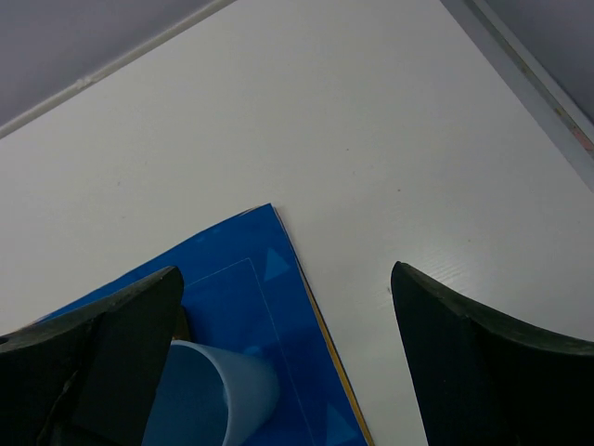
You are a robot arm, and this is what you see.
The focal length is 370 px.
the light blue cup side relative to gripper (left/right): left
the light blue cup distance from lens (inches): 8.6
